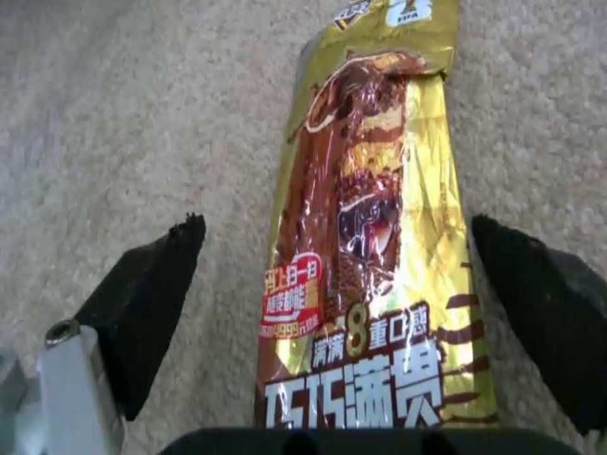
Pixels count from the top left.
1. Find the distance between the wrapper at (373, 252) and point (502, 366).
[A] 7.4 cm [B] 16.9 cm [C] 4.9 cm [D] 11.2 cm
C
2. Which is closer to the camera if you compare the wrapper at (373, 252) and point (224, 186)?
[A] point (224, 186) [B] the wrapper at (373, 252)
B
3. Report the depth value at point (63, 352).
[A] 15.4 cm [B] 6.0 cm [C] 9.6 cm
B
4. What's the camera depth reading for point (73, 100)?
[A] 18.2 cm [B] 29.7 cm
A
